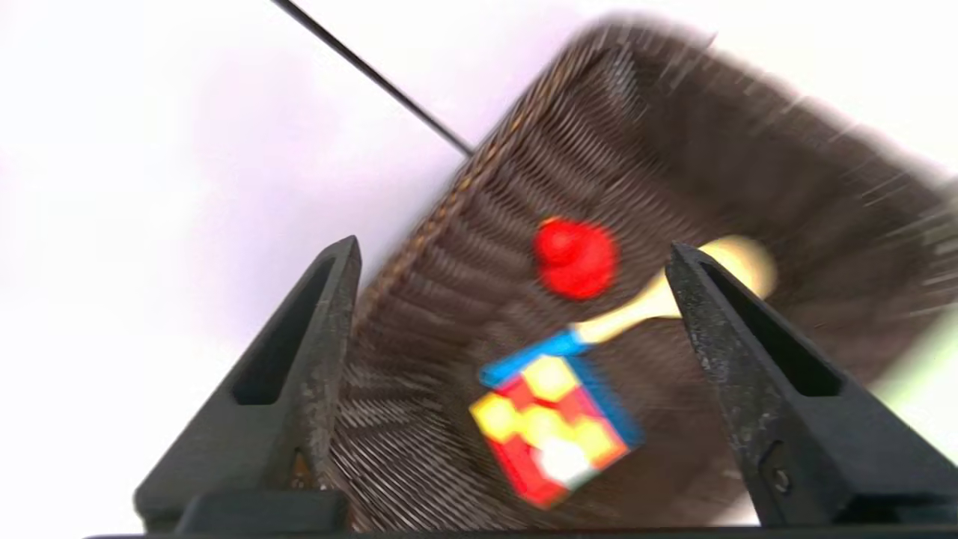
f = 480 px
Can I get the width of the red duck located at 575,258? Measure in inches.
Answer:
approximately 2.1 in
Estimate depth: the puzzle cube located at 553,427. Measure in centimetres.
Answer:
approximately 24.8 cm
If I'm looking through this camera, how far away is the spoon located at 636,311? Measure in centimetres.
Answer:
approximately 30.1 cm
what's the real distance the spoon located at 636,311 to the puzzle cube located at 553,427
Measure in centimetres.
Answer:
approximately 9.7 cm
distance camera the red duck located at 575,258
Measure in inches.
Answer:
approximately 11.7 in
